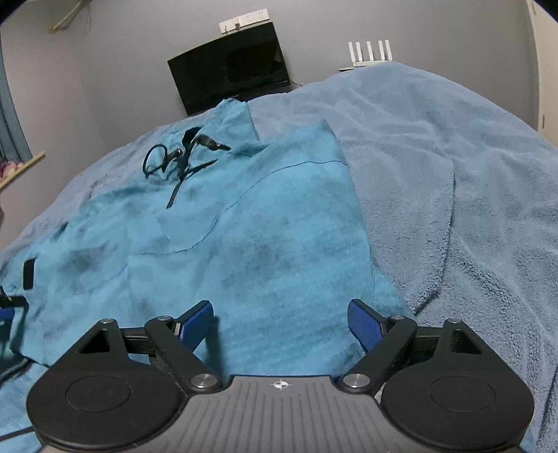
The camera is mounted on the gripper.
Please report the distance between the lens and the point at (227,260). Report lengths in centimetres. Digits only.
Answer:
19
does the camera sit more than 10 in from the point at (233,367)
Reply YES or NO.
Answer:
NO
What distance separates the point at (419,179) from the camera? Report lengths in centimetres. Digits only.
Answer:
24
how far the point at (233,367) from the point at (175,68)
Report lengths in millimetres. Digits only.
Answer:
1966
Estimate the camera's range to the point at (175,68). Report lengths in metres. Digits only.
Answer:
1.44
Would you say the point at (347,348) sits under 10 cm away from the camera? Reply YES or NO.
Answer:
NO
